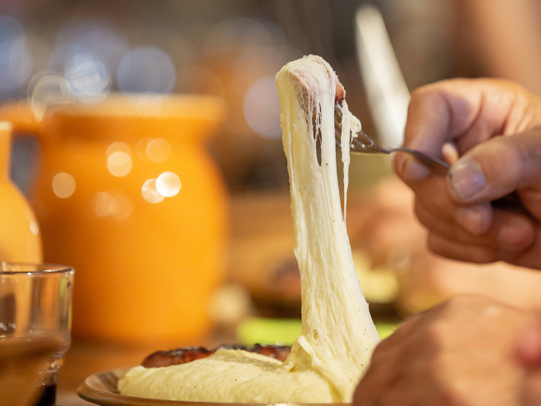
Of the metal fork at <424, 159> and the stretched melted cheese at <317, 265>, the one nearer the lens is the stretched melted cheese.
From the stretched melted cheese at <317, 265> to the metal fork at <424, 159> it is 5.5 in.
